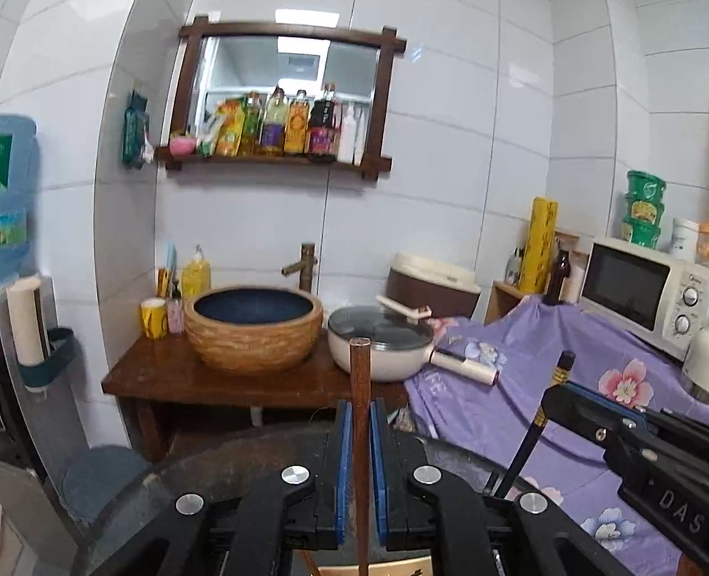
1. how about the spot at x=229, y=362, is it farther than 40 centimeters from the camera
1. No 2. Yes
2.
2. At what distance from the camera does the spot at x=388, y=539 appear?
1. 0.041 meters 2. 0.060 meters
2.
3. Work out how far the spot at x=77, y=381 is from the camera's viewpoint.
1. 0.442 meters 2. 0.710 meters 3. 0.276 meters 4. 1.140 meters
2.
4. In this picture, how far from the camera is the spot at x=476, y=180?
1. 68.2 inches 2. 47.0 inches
2.
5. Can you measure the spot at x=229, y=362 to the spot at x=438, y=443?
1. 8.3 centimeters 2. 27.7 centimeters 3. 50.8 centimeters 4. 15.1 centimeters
3.
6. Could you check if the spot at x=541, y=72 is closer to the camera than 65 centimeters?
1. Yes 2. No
2.
